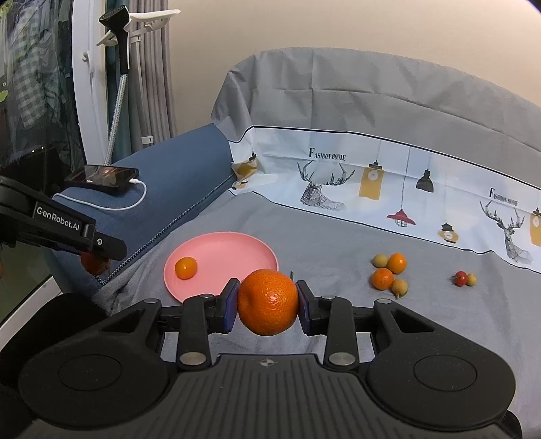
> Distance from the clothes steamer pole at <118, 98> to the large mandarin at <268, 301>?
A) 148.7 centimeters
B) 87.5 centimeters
B) 87.5 centimeters
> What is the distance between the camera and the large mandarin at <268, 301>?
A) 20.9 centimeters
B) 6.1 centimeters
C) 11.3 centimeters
C) 11.3 centimeters
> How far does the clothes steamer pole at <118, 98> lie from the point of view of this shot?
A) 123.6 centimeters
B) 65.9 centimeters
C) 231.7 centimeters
B) 65.9 centimeters
